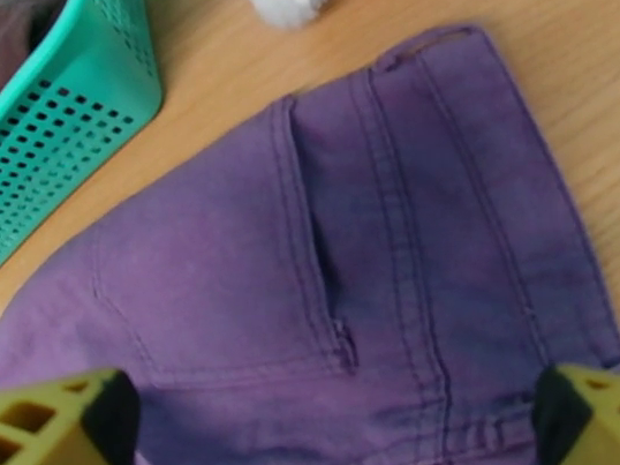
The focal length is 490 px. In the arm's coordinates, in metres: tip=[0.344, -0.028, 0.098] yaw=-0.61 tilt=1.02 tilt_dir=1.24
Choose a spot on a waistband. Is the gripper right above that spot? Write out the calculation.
Waistband: at (519, 185)
Spot straight below the gripper: (427, 396)
Error right in the picture ≈ 0.037 m
Error up in the picture ≈ 0.072 m
Picture right, in the arm's axes = (cos(yaw), sin(yaw)) = (cos(-0.61), sin(-0.61)) = (0.820, -0.573)
Picture up, in the arm's axes = (-sin(yaw), cos(yaw)) = (0.573, 0.820)
Move = error right × picture right + error up × picture up = 0.037 × (0.820, -0.573) + 0.072 × (0.573, 0.820) = (0.072, 0.038) m
Target = tip + move = (0.344, -0.028) + (0.072, 0.038) = (0.416, 0.010) m
Distance to move = √(0.072² + 0.038²) = 0.081 m
Lined up (within 0.02 m)? 0.081 ≥ 0.02, so no
